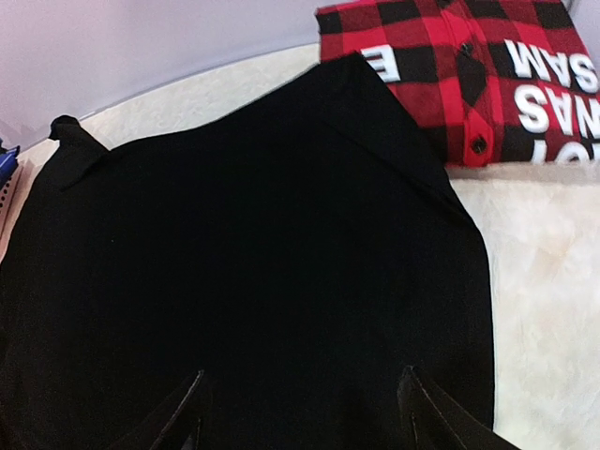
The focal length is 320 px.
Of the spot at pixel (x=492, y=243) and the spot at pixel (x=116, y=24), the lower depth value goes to the spot at pixel (x=492, y=243).
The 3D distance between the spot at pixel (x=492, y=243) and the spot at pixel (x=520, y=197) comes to 2.1 inches.
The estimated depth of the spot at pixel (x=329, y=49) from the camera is 10.0 inches.
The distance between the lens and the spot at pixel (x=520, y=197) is 9.4 inches.
